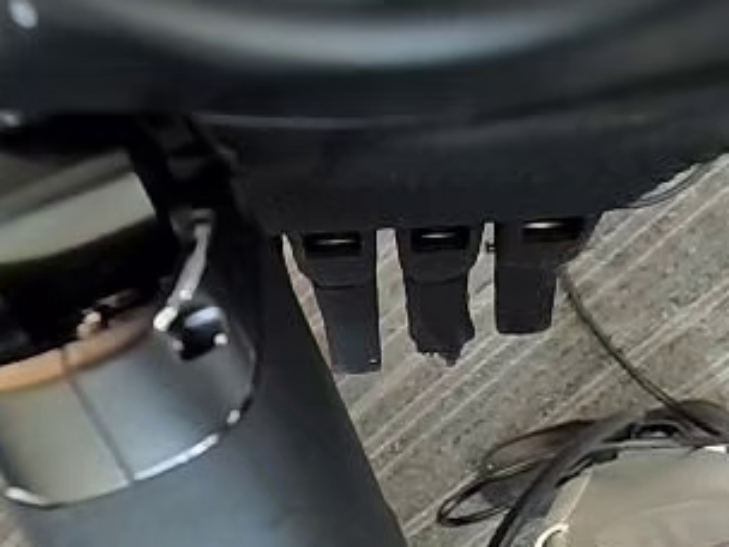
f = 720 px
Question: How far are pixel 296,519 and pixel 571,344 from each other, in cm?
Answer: 56.1

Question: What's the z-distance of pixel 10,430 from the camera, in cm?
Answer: 6.1

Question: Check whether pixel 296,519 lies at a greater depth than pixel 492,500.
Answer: no

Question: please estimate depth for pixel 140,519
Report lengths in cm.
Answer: 6.5

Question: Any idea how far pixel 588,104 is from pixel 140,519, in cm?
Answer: 5.3

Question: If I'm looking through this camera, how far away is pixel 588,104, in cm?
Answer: 6.0

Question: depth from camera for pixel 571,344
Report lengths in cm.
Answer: 60.3

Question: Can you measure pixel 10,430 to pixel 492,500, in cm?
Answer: 59.8

